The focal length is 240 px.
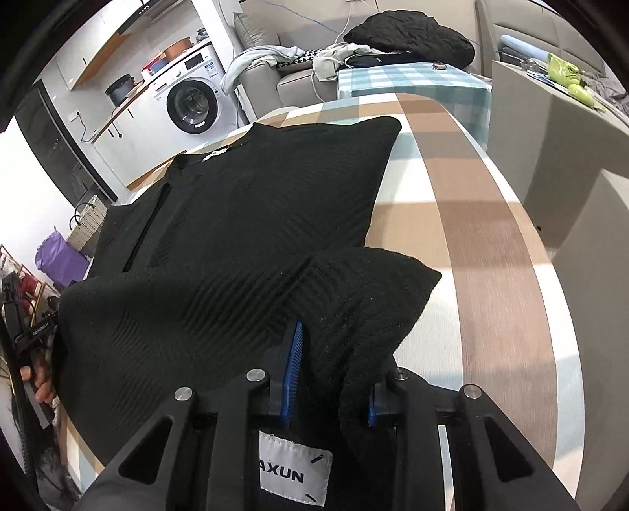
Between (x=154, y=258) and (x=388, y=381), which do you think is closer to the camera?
(x=388, y=381)

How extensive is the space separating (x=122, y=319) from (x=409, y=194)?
0.301 meters

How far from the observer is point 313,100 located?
4.115 feet

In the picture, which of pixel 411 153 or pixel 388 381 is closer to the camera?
pixel 388 381

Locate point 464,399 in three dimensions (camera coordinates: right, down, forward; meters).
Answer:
(0.045, 0.042, 0.061)

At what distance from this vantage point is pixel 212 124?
1524 millimetres

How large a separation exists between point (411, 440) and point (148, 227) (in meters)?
0.396

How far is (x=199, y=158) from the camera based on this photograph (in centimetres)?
37.3

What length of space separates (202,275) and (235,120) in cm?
194.7

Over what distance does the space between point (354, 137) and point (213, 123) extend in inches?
74.08

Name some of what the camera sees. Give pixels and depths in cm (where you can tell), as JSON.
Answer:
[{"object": "checked cloth", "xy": [472, 236], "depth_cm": 15.7}, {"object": "white label", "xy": [293, 468]}]

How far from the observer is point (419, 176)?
0.205 m

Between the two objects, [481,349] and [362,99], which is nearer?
[481,349]

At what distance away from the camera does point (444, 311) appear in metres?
0.135

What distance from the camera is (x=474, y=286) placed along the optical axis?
13.7 centimetres

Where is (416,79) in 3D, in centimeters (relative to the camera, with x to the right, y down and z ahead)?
(35.6, -75.7, 68.2)

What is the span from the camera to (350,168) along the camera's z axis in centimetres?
20.3

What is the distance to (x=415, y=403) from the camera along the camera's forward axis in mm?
63
